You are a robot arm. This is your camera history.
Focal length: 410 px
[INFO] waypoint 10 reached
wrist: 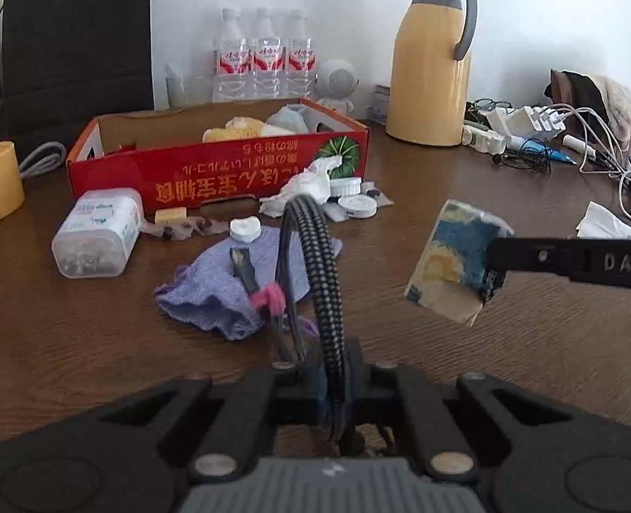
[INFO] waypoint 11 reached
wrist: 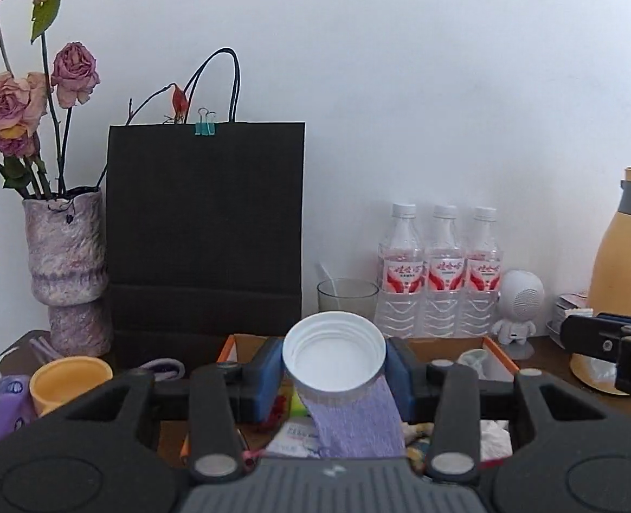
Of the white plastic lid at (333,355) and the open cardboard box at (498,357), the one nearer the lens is the white plastic lid.
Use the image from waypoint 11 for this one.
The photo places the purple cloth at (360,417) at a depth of 35.6 centimeters.
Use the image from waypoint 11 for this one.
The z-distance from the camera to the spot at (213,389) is 8.9 centimeters.
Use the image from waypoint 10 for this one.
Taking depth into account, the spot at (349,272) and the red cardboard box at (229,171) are 17.4 centimeters apart.
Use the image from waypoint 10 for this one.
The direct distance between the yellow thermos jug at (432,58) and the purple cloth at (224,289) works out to 53.4 centimeters.
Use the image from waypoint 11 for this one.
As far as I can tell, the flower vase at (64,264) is 46.7 centimeters from the camera.
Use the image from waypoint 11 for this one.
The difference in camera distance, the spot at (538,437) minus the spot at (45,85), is -29.2 centimeters.
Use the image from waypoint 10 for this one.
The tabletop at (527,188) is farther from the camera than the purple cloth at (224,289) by 24.1 centimeters.
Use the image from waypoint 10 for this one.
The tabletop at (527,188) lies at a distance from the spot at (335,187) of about 30.0 centimeters.
